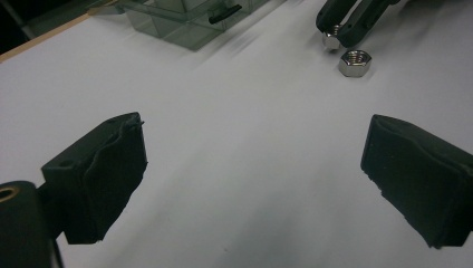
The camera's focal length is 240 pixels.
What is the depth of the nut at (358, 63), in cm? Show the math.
Actual size ~ 2.4 cm
Endpoints: (339, 63), (370, 63)
Apparent size = 370 - 339 = 31 px
Distance from the camera = focal length * actual size / apparent size = 240 * 2.4 / 31 = 18.6 cm
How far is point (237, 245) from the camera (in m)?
0.126
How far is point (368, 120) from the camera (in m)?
0.166
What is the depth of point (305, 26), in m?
0.265
